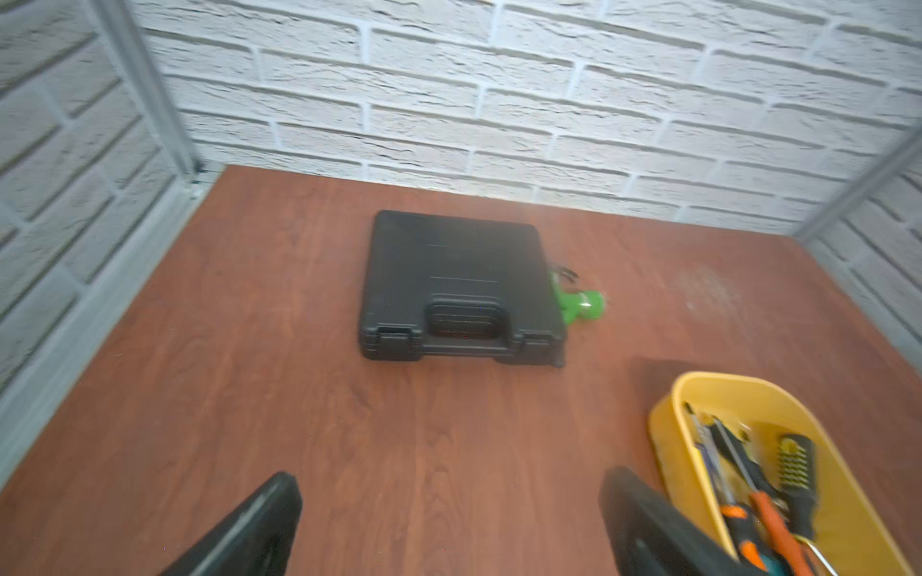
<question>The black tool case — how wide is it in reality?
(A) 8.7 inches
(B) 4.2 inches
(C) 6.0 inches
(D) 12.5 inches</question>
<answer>A</answer>
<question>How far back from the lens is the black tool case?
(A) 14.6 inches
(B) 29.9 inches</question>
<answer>A</answer>
